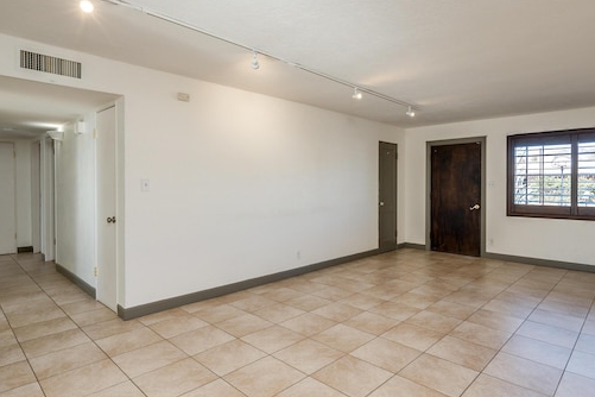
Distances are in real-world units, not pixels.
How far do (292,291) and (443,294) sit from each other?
197 centimetres

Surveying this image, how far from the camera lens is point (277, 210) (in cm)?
511

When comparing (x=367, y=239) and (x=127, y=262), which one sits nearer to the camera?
(x=127, y=262)

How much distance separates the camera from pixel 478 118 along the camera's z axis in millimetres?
6229

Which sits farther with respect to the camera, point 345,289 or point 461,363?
point 345,289

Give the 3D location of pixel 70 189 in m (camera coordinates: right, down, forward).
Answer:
(-3.43, -0.15, 5.54)

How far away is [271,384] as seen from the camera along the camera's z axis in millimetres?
2570

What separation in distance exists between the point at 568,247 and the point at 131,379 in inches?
250

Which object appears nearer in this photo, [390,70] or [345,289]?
[390,70]

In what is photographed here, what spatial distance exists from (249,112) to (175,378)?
3214mm

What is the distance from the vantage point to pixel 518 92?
4.41m

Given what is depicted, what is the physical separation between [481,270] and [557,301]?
1.52 meters

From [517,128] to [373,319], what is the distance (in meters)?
4.58

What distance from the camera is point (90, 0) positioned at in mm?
2388

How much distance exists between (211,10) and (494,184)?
19.1ft

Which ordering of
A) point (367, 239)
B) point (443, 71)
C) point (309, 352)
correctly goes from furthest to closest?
1. point (367, 239)
2. point (443, 71)
3. point (309, 352)

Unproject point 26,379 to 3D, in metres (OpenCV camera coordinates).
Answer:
(-1.98, 1.32, 2.76)

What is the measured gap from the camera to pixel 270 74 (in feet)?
12.8

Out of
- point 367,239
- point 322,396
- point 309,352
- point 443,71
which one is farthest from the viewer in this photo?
point 367,239

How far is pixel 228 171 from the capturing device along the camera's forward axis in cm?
454

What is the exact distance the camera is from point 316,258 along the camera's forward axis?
18.8 ft

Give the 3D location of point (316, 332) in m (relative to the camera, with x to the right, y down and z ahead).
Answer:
(0.20, 1.29, 3.42)

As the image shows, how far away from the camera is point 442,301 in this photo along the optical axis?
4175 millimetres
